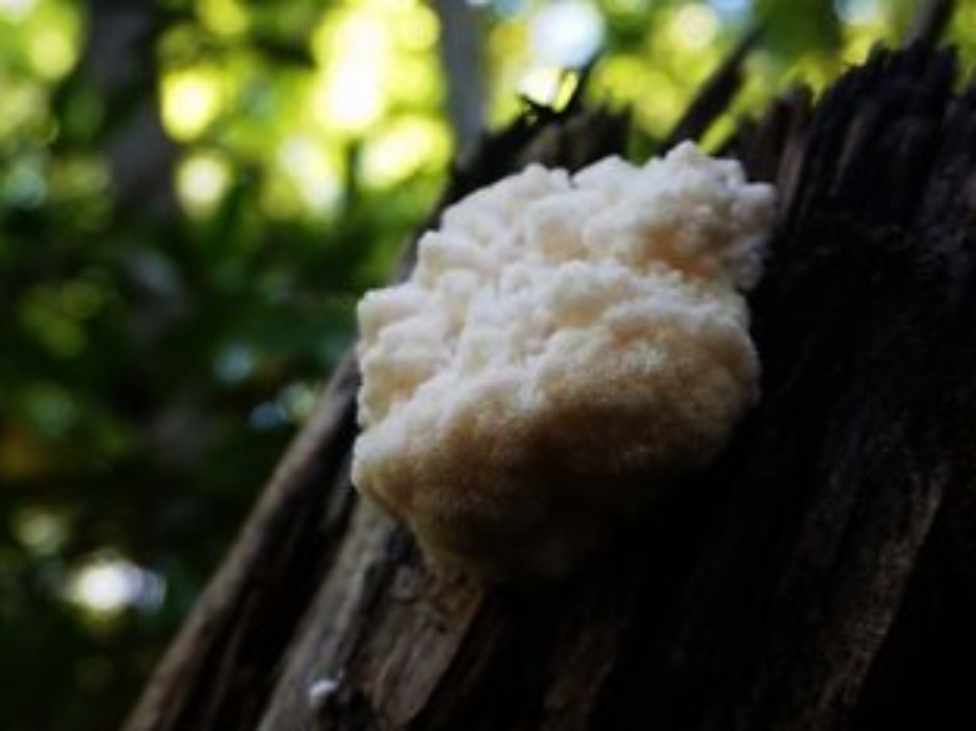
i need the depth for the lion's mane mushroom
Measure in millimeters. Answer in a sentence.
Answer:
The depth at the lion's mane mushroom is 380 millimetres.
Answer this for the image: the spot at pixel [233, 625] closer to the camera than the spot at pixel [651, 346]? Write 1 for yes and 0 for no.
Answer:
0
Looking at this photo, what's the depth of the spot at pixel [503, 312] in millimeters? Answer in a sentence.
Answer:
From the viewpoint of this photo, the spot at pixel [503, 312] is 398 millimetres away.
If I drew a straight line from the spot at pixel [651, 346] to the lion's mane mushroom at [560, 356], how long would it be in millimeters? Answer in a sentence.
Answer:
distance from the spot at pixel [651, 346] to the lion's mane mushroom at [560, 356] is roughly 19 millimetres
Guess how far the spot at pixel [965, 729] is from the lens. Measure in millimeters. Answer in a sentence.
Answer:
From the viewpoint of this photo, the spot at pixel [965, 729] is 429 millimetres away.
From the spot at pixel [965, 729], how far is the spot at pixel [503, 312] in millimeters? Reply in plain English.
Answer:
Straight-line distance, the spot at pixel [965, 729] to the spot at pixel [503, 312]: 150 millimetres.
